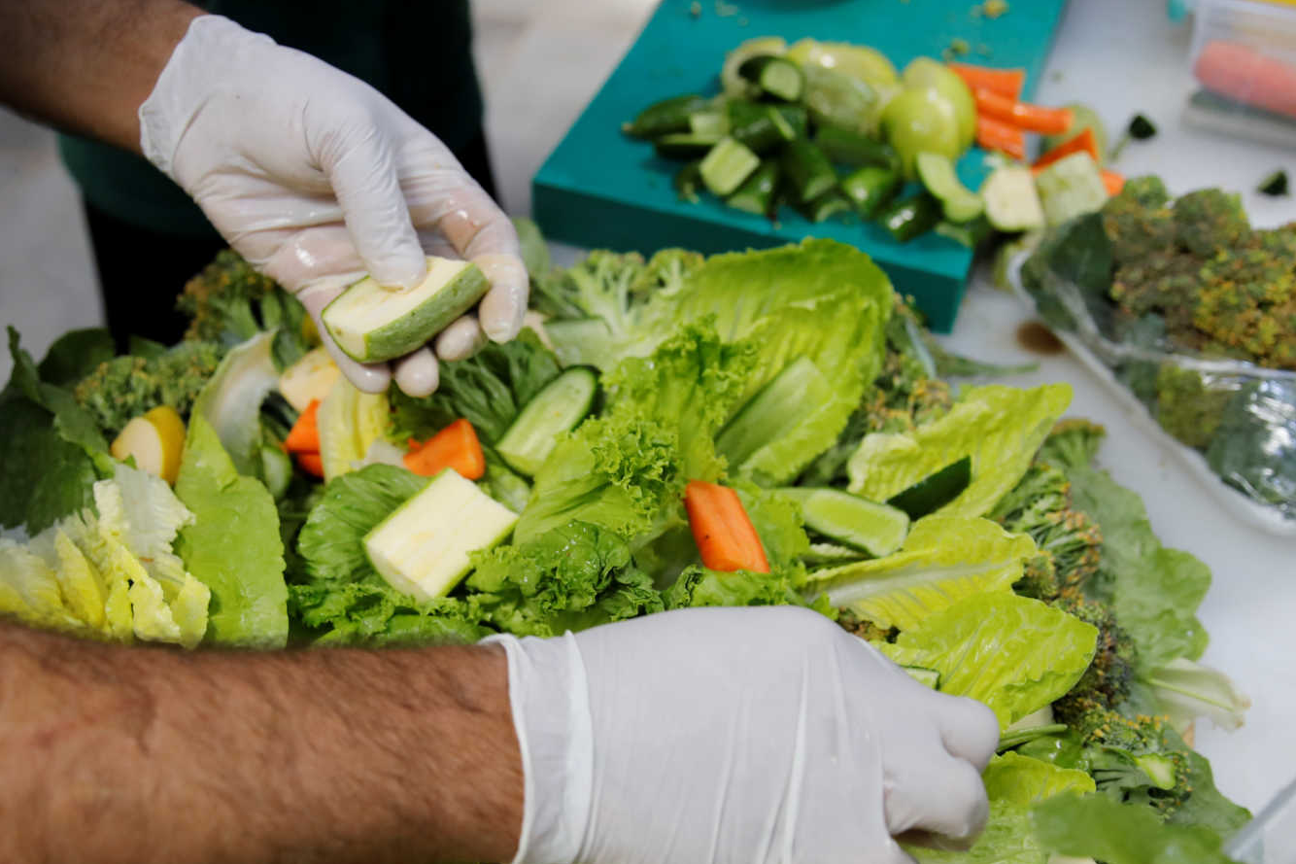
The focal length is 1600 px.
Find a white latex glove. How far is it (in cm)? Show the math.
Location: (741, 759)
Edges: (518, 729), (985, 794)
Size in pixels = sqrt((985 - 518)^2 + (794 - 729)^2) = 472 px
Actual size: about 14.6 cm
Depth = focal length * actual size / size in pixels = 1600 * 14.6 / 472 = 49.5 cm
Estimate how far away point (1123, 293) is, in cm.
78.7
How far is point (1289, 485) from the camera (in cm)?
71.5
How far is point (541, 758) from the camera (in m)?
0.484
